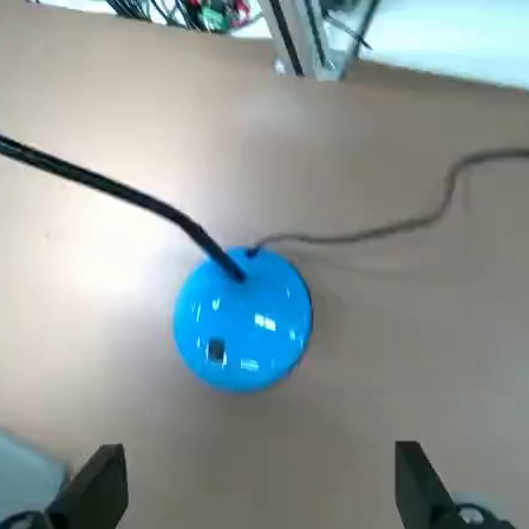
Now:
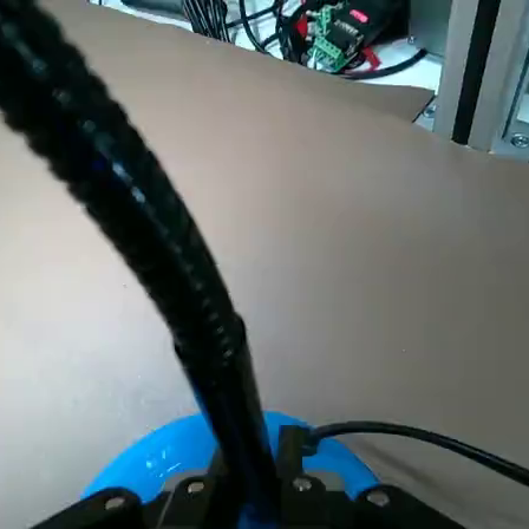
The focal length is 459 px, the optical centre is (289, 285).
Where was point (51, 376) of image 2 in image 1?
[136, 263]
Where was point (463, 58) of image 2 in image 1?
[280, 41]
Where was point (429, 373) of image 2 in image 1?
[299, 213]
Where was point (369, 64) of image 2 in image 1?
[244, 13]
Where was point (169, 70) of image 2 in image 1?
[116, 57]
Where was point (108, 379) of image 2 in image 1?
[162, 256]
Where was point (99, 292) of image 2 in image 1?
[140, 218]
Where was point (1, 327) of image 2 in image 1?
[101, 249]
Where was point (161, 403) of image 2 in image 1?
[189, 259]
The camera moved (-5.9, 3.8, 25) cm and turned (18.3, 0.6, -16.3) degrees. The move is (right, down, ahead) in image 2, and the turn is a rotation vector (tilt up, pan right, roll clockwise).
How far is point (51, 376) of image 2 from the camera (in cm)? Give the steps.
Match in image 1: (136, 263)
Lens distortion: small
Without the rotation = (136, 263) rotated by (-18.3, -0.6, 16.3) degrees = (119, 366)
Parallax in x = 119 − 51 = 68 px
Pixels from centre = 119 − 289 = -170 px
Depth = (focal length × move right − pixels from centre × move ahead) / parallax = (459 × (-5.9) − (-170) × 25) / 68 = (-2708.1 − (-4250)) / 68 = 1541.9 / 68 = 22.7 cm
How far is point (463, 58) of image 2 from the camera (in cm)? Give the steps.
Match in image 1: (280, 41)
Lens distortion: small
Without the rotation = (280, 41) rotated by (-18.3, -0.6, 16.3) degrees = (319, 211)
Parallax in y = 211 − 58 = 153 px
Pixels from centre = 211 − 285 = -74 px
Depth = (focal length × move down − pixels from centre × move ahead) / parallax = (459 × 3.8 − (-74) × 25) / 153 = (1744.2 − (-1850)) / 153 = 3594.2 / 153 = 23.5 cm
